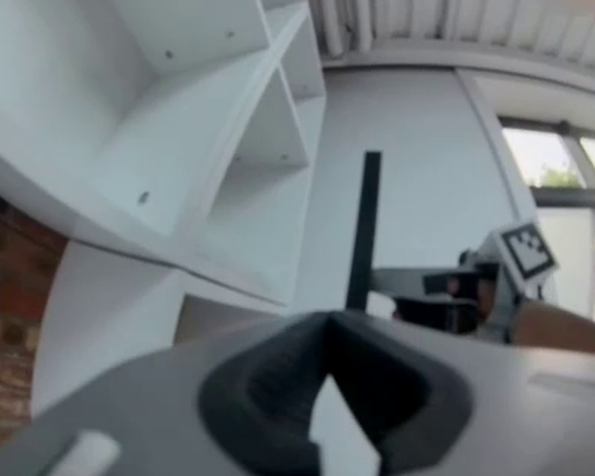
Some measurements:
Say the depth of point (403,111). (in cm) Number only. 100.4
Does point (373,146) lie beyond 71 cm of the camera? yep
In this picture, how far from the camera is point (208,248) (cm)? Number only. 50.5
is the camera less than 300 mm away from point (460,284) yep
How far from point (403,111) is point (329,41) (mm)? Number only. 585
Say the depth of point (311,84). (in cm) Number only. 62.5
